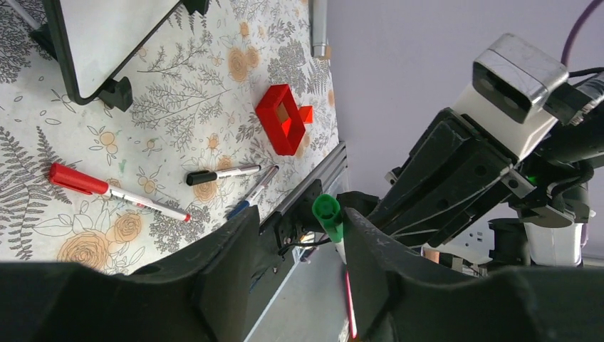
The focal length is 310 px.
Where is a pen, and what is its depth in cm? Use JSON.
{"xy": [65, 177], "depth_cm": 22.5}
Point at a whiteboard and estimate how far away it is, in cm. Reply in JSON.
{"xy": [110, 25], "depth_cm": 20.0}
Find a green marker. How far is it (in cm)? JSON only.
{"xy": [325, 206], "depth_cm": 14.7}
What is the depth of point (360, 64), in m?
0.744
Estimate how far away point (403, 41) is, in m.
0.687
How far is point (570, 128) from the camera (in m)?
0.225
